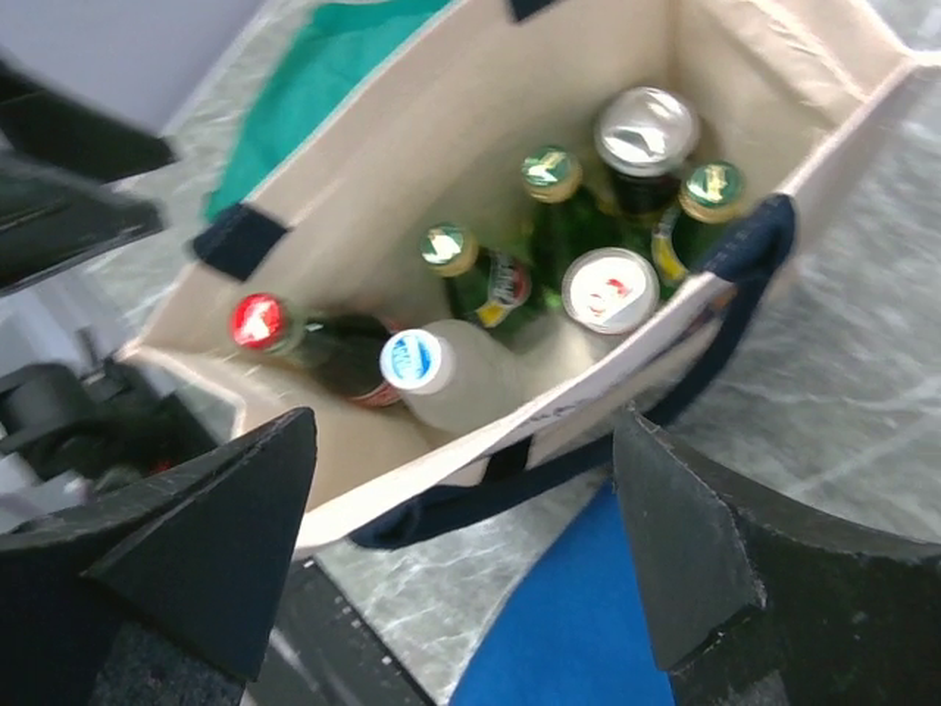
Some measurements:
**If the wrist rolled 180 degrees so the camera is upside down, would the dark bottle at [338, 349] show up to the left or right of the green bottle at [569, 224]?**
right

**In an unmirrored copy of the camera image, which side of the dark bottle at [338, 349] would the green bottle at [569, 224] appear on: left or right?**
right

